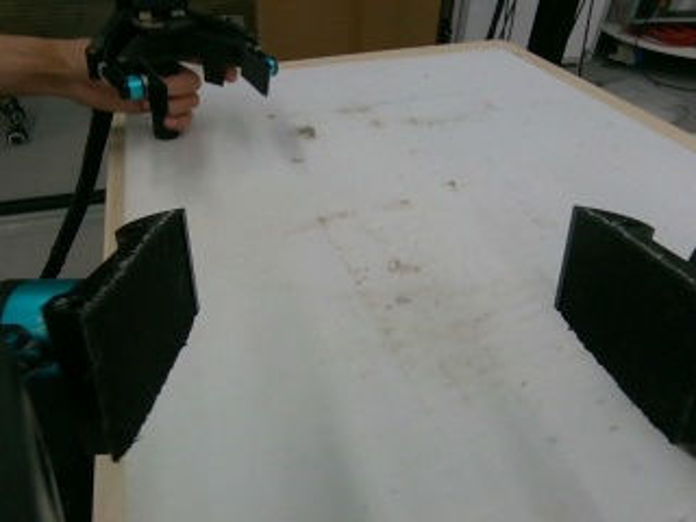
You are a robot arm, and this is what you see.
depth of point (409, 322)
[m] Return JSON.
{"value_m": 0.280}
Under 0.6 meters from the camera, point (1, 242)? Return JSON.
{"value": false}
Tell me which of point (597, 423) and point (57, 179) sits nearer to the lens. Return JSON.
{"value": "point (597, 423)"}
